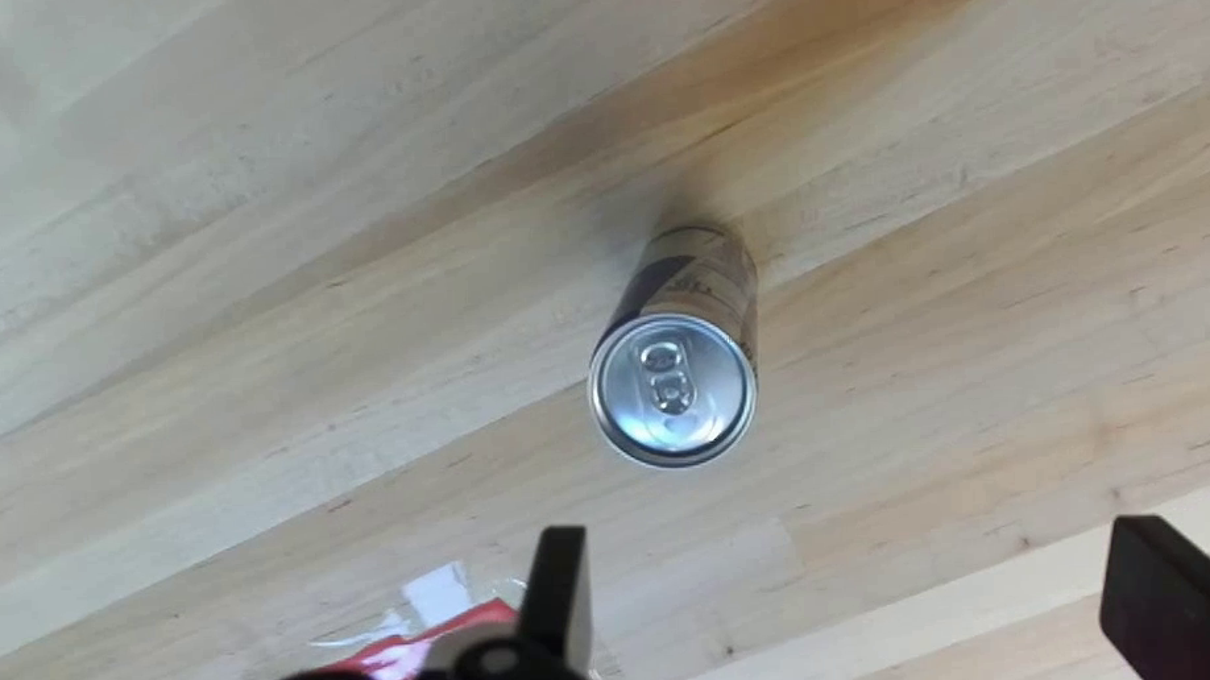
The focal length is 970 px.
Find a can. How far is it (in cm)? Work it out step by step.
Location: (671, 377)
Opposite edges: (597, 346), (754, 346)
Span in pixels = 754 - 597 = 157 px
Real span ~ 4.7 cm
Distance = focal length * real span / span in pixels = 970 * 4.7 / 157 = 29.0 cm
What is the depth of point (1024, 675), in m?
0.477
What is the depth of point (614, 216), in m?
0.402
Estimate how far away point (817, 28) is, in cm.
36.7
